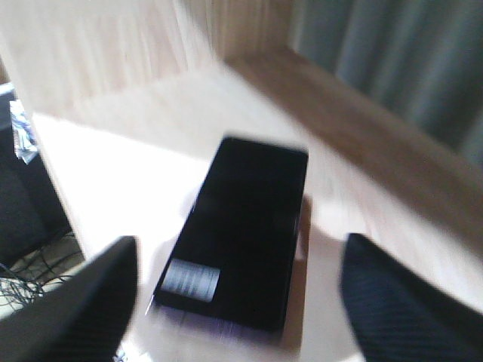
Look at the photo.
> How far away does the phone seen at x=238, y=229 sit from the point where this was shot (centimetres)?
About 25.4 centimetres from the camera.
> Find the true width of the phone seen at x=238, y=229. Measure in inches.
Somewhere near 3.0 inches.
